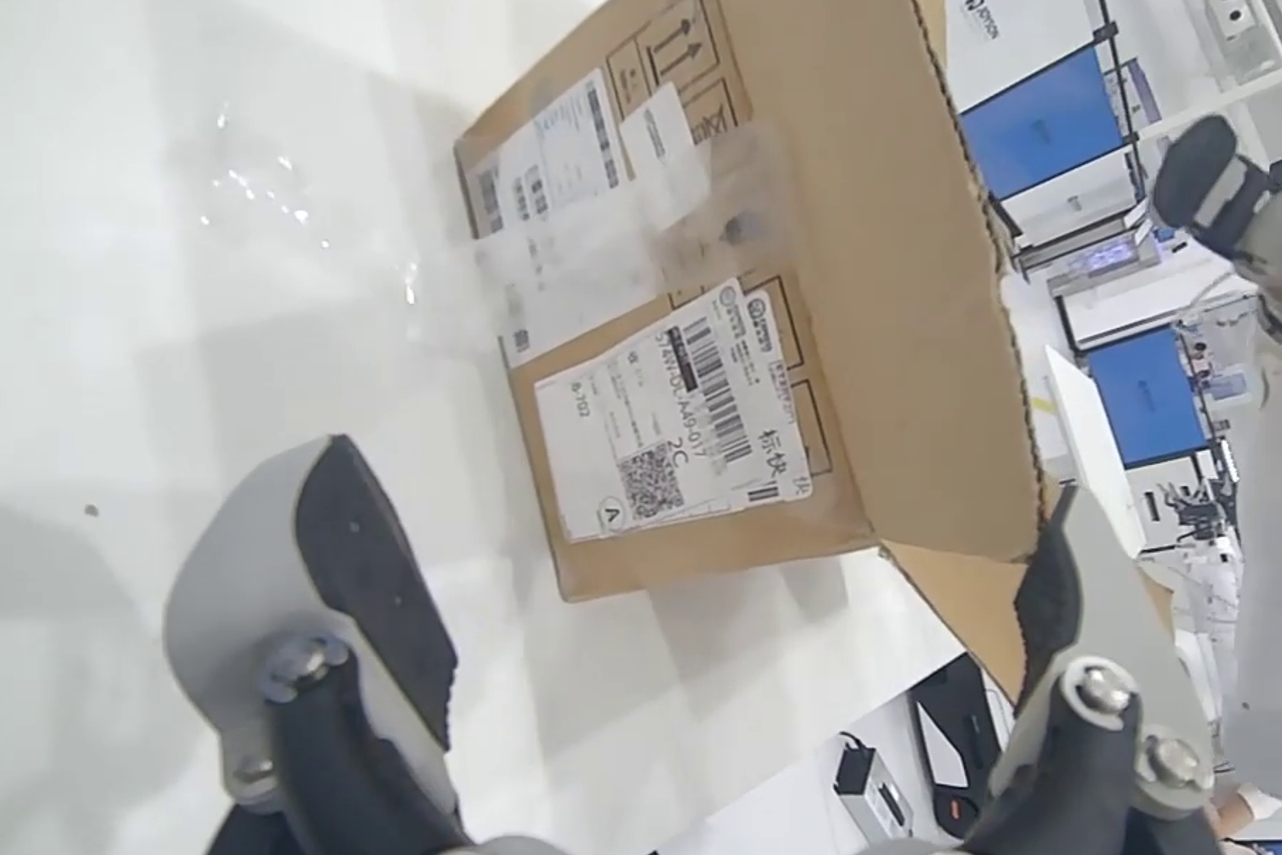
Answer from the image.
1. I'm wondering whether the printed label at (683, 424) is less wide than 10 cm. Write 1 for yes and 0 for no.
1
